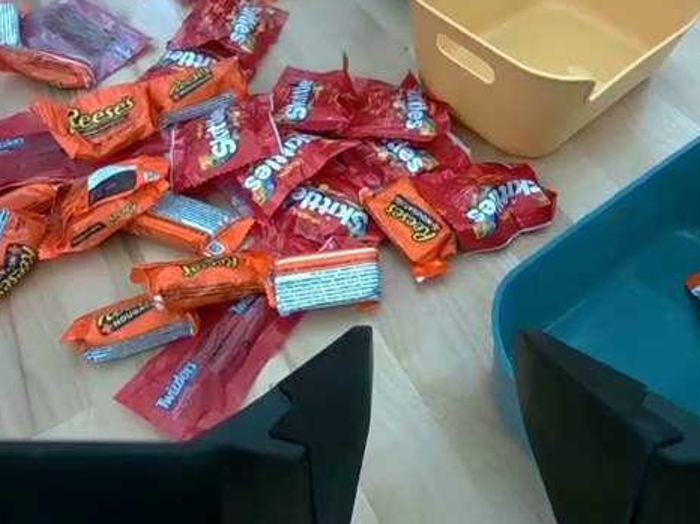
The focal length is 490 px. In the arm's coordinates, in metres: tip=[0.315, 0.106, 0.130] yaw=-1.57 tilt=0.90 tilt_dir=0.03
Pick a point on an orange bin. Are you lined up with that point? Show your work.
Orange bin: at (534, 51)
Going straight down, the gripper lands at: (434, 451)
Error right in the picture ≈ 0.090 m
Error up in the picture ≈ 0.302 m
Picture right, in the arm's axes = (cos(yaw), sin(yaw)) = (cos(-1.57), sin(-1.57)) = (0.001, -1.000)
Picture up, in the arm's axes = (-sin(yaw), cos(yaw)) = (1.000, 0.001)
Move = error right · picture right + error up · picture up = 0.090 · (0.001, -1.000) + 0.302 · (1.000, 0.001) = (0.302, -0.090) m
New position = tip + move = (0.315, 0.106) + (0.302, -0.090) = (0.617, 0.016) m
Length of the move = √(0.302² + (-0.090)²) = 0.315 m
Lined up (within 0.02 m)? 0.315 ≥ 0.02, so no
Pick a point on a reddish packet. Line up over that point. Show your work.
Reddish packet: at (190, 389)
Going straight down, the gripper lands at: (434, 451)
Error right in the picture ≈ -0.117 m
Error up in the picture ≈ 0.026 m
Picture right, in the arm's axes = (cos(yaw), sin(yaw)) = (cos(-1.57), sin(-1.57)) = (0.001, -1.000)
Picture up, in the arm's axes = (-sin(yaw), cos(yaw)) = (1.000, 0.001)
Move = error right · picture right + error up · picture up = -0.117 · (0.001, -1.000) + 0.026 · (1.000, 0.001) = (0.026, 0.117) m
New position = tip + move = (0.315, 0.106) + (0.026, 0.117) = (0.341, 0.223) m
Length of the move = √(0.026² + 0.117²) = 0.120 m
Lined up before the move (within 0.02 m)? 0.120 ≥ 0.02, so no
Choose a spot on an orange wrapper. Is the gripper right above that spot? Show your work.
Orange wrapper: at (190, 284)
Going straight down, the gripper lands at: (434, 451)
Error right in the picture ≈ -0.118 m
Error up in the picture ≈ 0.072 m
Picture right, in the arm's axes = (cos(yaw), sin(yaw)) = (cos(-1.57), sin(-1.57)) = (0.001, -1.000)
Picture up, in the arm's axes = (-sin(yaw), cos(yaw)) = (1.000, 0.001)
Move = error right · picture right + error up · picture up = -0.118 · (0.001, -1.000) + 0.072 · (1.000, 0.001) = (0.072, 0.118) m
New position = tip + move = (0.315, 0.106) + (0.072, 0.118) = (0.387, 0.224) m
Length of the move = √(0.072² + 0.118²) = 0.138 m
Lined up (within 0.02 m)? 0.138 ≥ 0.02, so no
